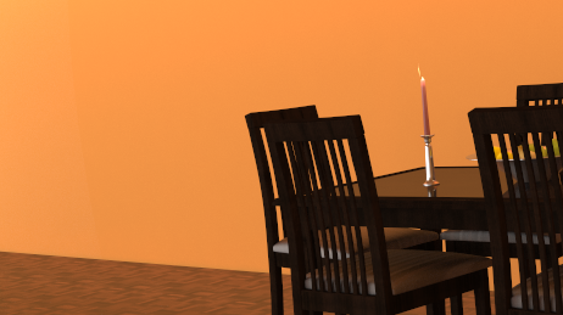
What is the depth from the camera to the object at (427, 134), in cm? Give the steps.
Edges: (425, 78), (431, 196)
Actual span parallel to the image plane ~ 31.5 cm
Apparent span = sqrt((431 - 425)**2 + (196 - 78)**2) = 118 px
Focal length ~ 1080 px
Distance = focal length * actual span / apparent span = 1080 * 31.5 / 118 = 288.3 cm
